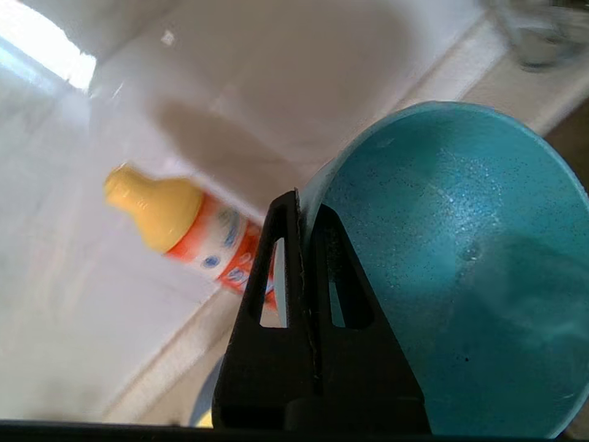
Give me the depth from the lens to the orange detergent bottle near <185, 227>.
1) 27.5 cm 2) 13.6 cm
1
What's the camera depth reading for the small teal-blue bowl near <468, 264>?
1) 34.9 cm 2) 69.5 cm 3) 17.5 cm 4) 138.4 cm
3
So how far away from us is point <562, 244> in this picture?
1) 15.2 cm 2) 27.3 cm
1
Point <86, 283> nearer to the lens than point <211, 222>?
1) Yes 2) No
2
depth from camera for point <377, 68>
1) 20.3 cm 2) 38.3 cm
2
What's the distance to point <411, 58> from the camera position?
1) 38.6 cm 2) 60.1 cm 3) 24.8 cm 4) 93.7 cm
1
